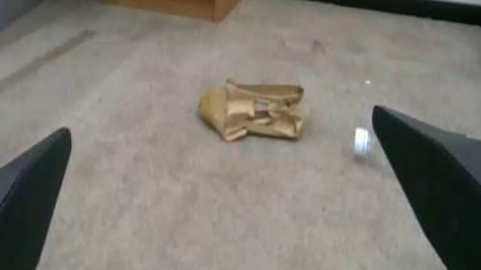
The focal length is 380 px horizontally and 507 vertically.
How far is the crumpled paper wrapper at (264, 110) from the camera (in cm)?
65.2
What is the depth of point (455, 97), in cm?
78.0
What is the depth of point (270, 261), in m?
0.442
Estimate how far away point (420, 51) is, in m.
0.973
